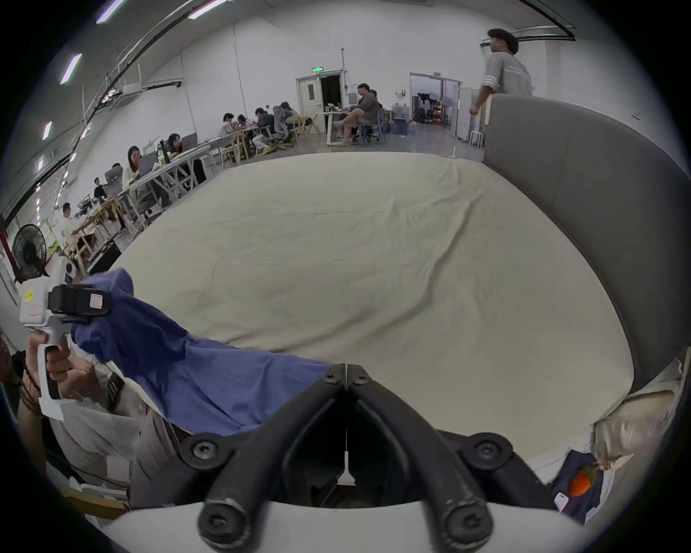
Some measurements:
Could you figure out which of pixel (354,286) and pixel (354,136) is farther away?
Pixel (354,136)
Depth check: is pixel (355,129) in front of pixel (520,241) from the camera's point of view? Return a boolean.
False
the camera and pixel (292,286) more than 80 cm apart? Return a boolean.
False
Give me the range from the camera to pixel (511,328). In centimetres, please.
27.3 cm
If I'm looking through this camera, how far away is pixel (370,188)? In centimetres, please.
68.7 cm
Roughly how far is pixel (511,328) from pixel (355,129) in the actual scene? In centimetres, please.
430.2 cm
